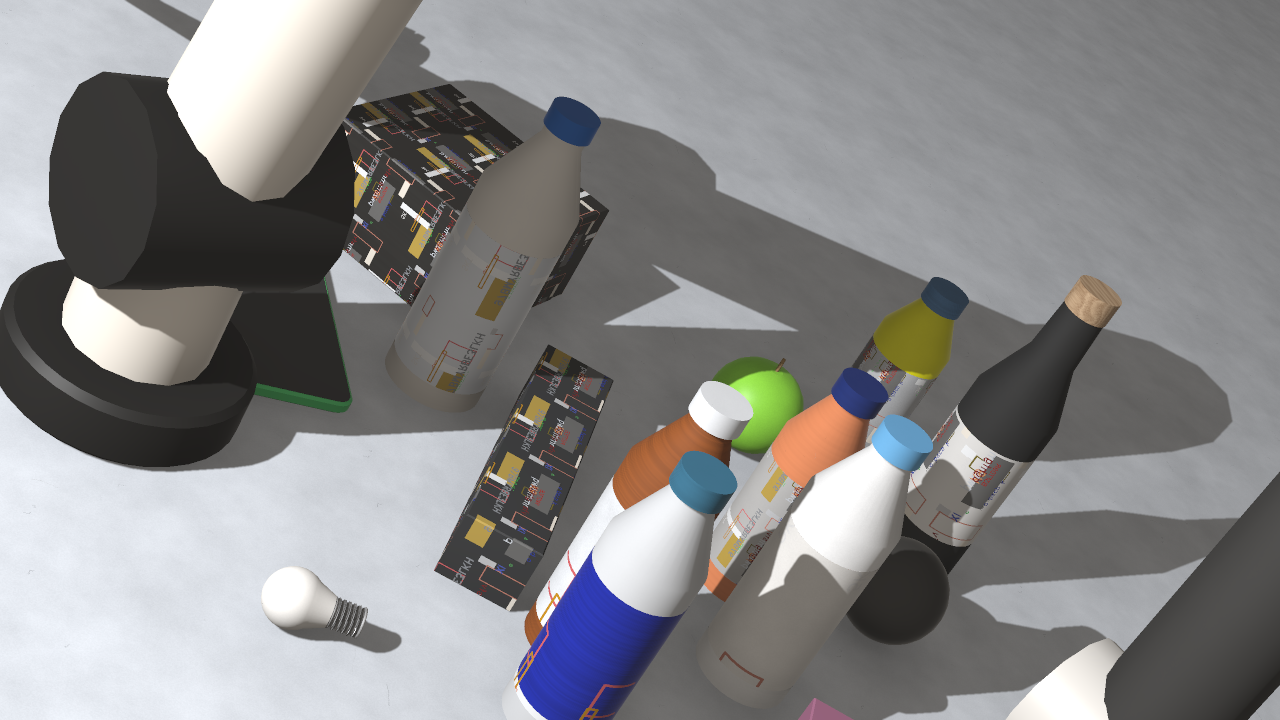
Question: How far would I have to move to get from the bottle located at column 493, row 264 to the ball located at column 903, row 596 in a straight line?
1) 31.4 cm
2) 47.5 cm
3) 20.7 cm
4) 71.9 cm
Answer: 1

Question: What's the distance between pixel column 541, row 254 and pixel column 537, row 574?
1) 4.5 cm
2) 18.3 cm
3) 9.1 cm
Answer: 2

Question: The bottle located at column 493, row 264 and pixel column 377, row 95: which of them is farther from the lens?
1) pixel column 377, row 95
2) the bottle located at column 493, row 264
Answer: 1

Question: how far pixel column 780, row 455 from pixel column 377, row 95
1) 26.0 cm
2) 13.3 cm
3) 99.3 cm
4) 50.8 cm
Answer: 4

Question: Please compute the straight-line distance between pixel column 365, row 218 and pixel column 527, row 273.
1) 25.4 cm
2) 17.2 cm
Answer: 2

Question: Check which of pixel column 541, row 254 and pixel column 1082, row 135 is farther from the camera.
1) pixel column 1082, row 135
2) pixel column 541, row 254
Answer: 1

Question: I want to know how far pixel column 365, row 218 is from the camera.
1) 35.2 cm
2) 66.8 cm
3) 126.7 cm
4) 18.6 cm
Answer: 3

